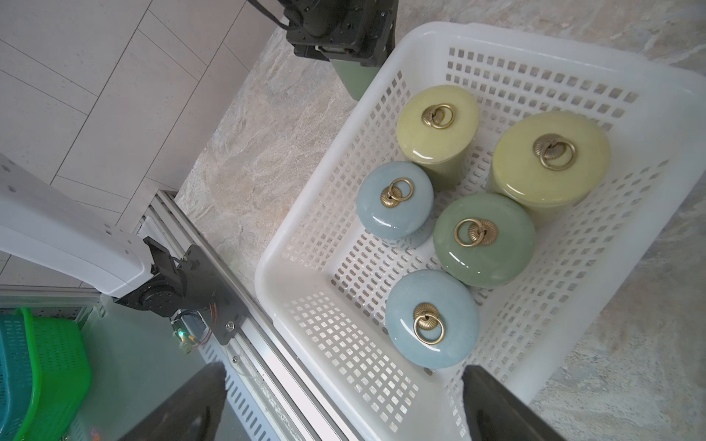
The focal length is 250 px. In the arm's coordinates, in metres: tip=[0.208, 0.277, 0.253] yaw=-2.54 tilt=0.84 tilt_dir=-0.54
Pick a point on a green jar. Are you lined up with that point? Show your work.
Green jar: pixel (484, 230)
Spot straight below the gripper: (412, 335)
Offset right in the picture ~ 0.068 m
Offset up in the picture ~ 0.083 m
Picture right, in the arm's axes = (cos(yaw), sin(yaw)) = (cos(-2.54), sin(-2.54)) = (-0.824, -0.566)
Picture up, in the arm's axes = (-sin(yaw), cos(yaw)) = (0.566, -0.824)
Move = offset right * picture right + offset up * picture up = 0.068 * (-0.824, -0.566) + 0.083 * (0.566, -0.824) = (-0.009, -0.107) m
New position = tip + move = (0.208, 0.277) + (-0.009, -0.107) = (0.199, 0.170) m
Length of the move = sqrt((-0.009)**2 + (-0.107)**2) = 0.107 m
Lined up (within 0.02 m)? 0.107 >= 0.02, so no
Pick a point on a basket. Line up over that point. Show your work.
Basket: pixel (327, 274)
Spot straight below the gripper: (412, 335)
Offset right in the picture ~ -0.138 m
Offset up in the picture ~ 0.067 m
Picture right, in the arm's axes = (cos(yaw), sin(yaw)) = (cos(-2.54), sin(-2.54)) = (-0.824, -0.566)
Picture up, in the arm's axes = (-sin(yaw), cos(yaw)) = (0.566, -0.824)
Move = offset right * picture right + offset up * picture up = -0.138 * (-0.824, -0.566) + 0.067 * (0.566, -0.824) = (0.152, 0.023) m
New position = tip + move = (0.208, 0.277) + (0.152, 0.023) = (0.360, 0.300) m
Length of the move = sqrt(0.152**2 + 0.023**2) = 0.154 m
Lined up before moving (within 0.02 m)? 0.154 >= 0.02, so no
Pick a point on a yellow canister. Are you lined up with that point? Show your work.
Yellow canister: pixel (552, 152)
Spot straight below the gripper: (412, 335)
Offset right in the picture ~ 0.124 m
Offset up in the picture ~ 0.138 m
Picture right, in the arm's axes = (cos(yaw), sin(yaw)) = (cos(-2.54), sin(-2.54)) = (-0.824, -0.566)
Picture up, in the arm's axes = (-sin(yaw), cos(yaw)) = (0.566, -0.824)
Move = offset right * picture right + offset up * picture up = 0.124 * (-0.824, -0.566) + 0.138 * (0.566, -0.824) = (-0.024, -0.184) m
New position = tip + move = (0.208, 0.277) + (-0.024, -0.184) = (0.184, 0.093) m
Length of the move = sqrt((-0.024)**2 + (-0.184)**2) = 0.186 m
Lined up (within 0.02 m)? 0.186 >= 0.02, so no
